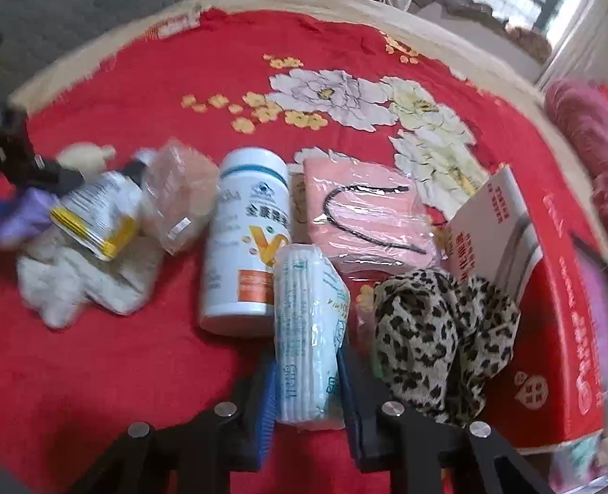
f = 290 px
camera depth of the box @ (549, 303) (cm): 10.4
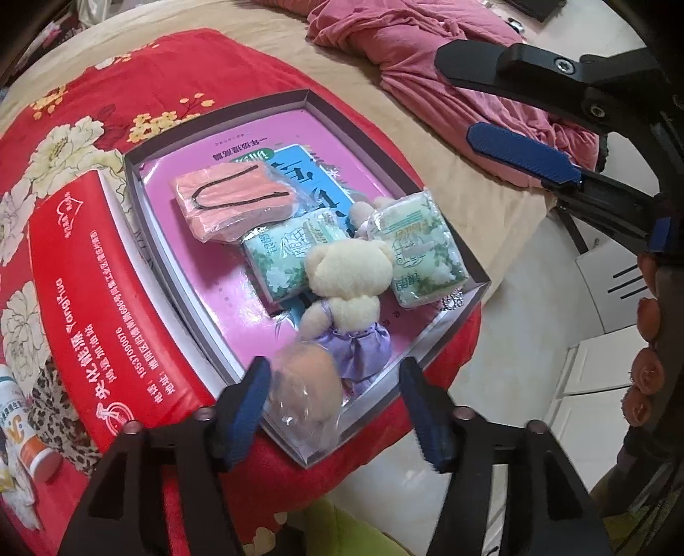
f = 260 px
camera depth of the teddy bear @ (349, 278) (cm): 16.2
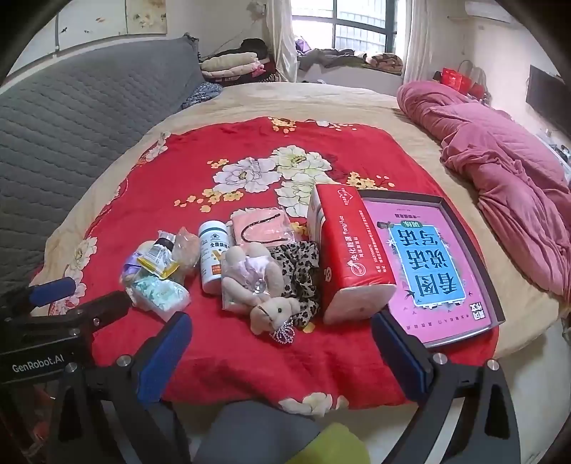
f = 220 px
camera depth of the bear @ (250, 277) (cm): 23.7
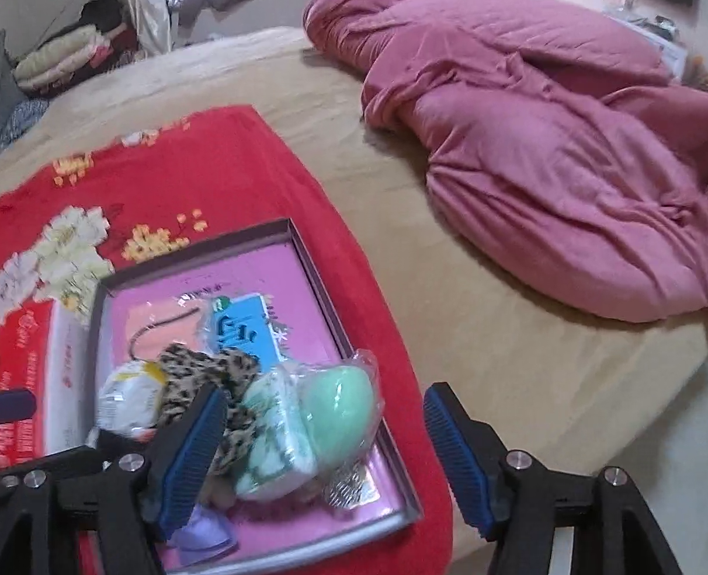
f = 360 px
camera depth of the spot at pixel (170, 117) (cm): 68.0
